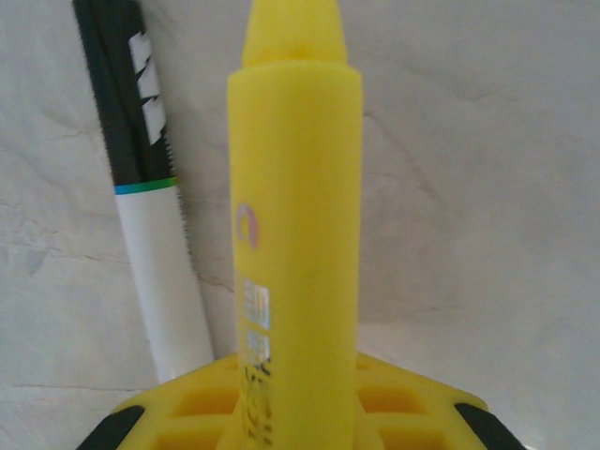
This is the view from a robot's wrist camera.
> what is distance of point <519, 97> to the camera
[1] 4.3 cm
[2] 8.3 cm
[2]
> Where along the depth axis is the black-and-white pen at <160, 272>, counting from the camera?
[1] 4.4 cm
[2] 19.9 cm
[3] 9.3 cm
[3]
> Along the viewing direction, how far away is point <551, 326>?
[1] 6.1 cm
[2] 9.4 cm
[2]
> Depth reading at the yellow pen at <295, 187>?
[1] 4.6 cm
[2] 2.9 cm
[1]
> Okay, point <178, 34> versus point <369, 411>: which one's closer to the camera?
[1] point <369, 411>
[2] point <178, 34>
[1]
